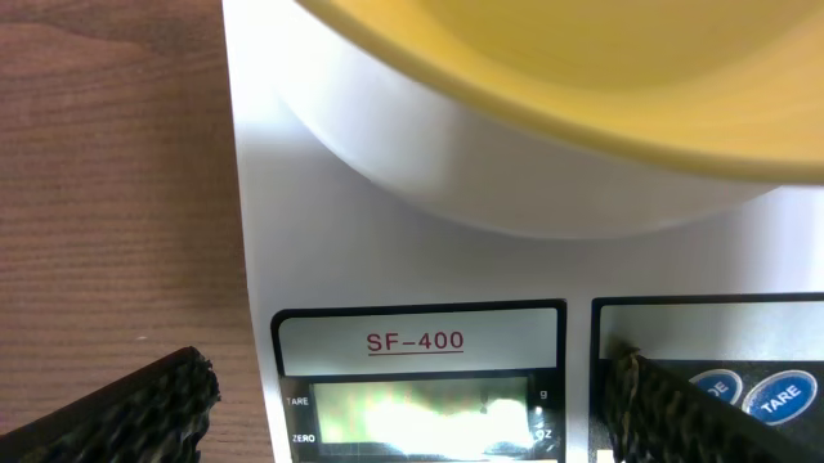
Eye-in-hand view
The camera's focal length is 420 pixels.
The scale located at 491,309: nearer than 50 mm to the end effector's fingertips?
Answer:
yep
